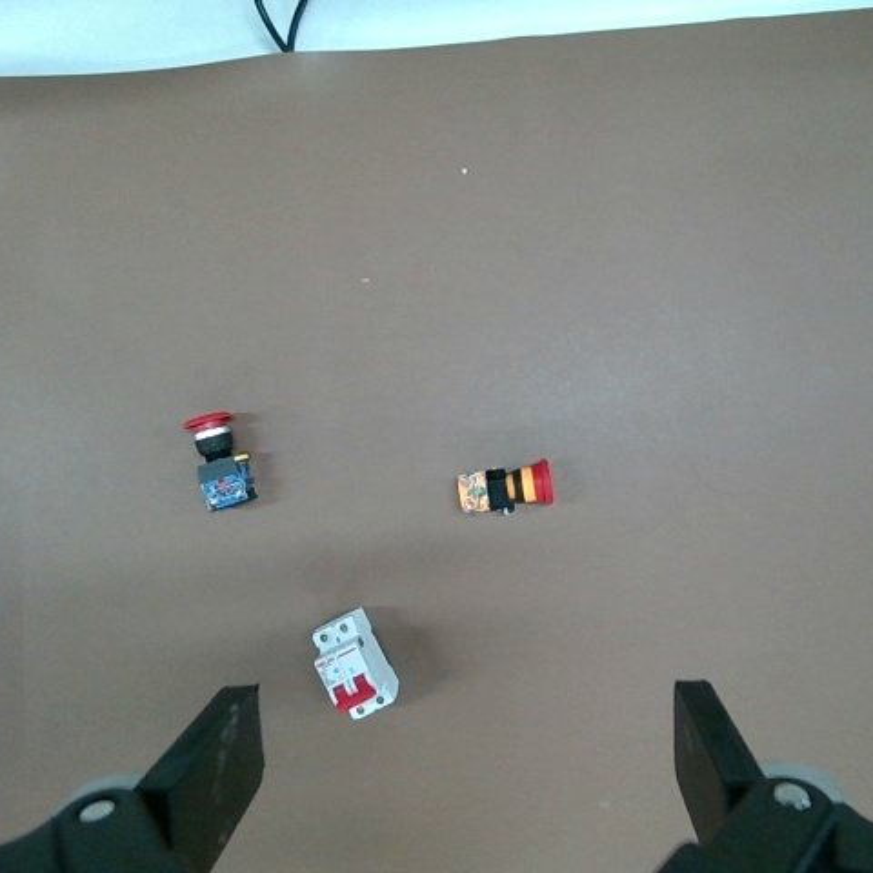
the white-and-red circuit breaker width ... 5.7 cm.
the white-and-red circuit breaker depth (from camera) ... 53.6 cm.
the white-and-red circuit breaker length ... 8.0 cm.
